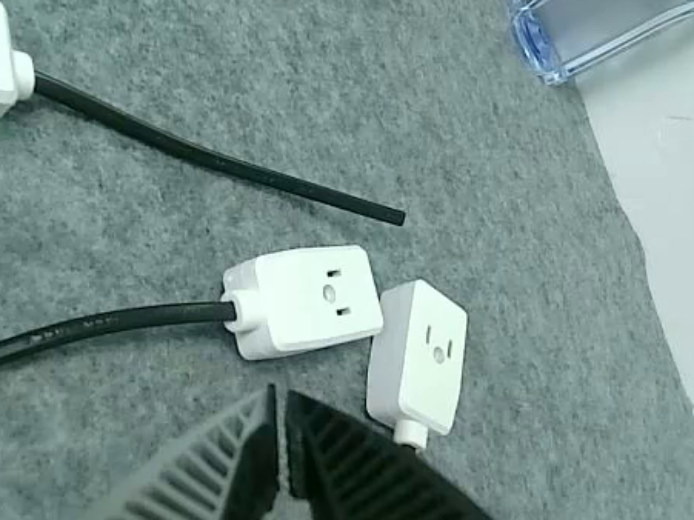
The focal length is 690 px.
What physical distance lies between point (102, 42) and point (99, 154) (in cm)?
3.5

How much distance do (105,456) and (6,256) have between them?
0.051 meters

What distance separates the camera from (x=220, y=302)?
0.178 meters

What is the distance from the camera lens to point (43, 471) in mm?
150

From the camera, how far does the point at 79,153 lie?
0.591ft

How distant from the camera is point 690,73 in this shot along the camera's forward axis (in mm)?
409

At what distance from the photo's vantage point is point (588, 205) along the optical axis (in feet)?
1.326

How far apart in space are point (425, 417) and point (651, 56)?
30.7 centimetres

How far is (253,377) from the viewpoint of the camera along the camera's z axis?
197 millimetres

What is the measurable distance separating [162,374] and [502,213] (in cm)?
20.2

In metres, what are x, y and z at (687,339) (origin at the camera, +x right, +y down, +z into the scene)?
(0.210, 0.049, 0.429)

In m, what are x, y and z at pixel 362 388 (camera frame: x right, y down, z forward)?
(0.005, 0.043, 0.228)

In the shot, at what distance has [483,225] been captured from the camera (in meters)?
0.314

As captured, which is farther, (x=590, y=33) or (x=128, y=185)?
(x=590, y=33)

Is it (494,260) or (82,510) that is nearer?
(82,510)

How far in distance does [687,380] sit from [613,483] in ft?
0.436

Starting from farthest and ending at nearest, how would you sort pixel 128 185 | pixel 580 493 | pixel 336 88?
pixel 580 493
pixel 336 88
pixel 128 185

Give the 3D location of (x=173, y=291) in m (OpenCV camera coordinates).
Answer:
(-0.047, 0.009, 0.187)

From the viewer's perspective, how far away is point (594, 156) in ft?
1.426

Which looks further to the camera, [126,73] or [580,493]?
[580,493]

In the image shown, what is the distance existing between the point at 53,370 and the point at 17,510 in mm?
31

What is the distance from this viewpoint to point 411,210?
0.278 m

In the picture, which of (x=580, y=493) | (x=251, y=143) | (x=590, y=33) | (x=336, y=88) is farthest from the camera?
(x=590, y=33)
